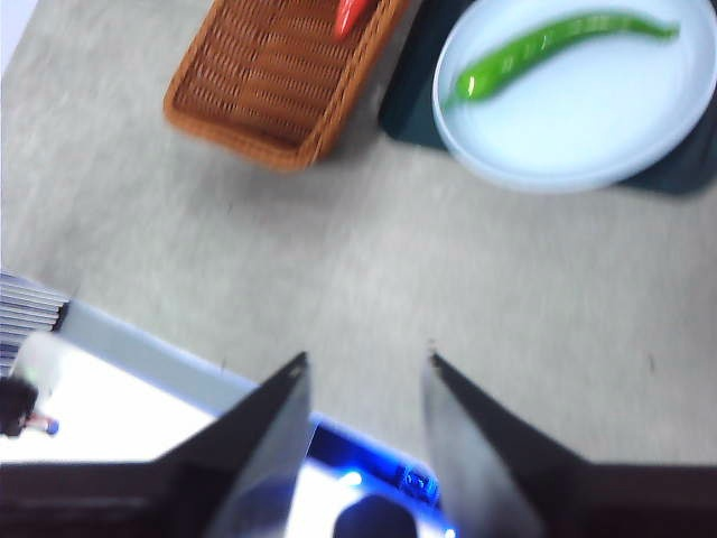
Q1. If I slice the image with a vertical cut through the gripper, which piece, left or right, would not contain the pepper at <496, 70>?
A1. left

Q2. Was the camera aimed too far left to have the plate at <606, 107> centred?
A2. yes

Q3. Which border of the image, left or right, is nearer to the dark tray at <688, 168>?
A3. right

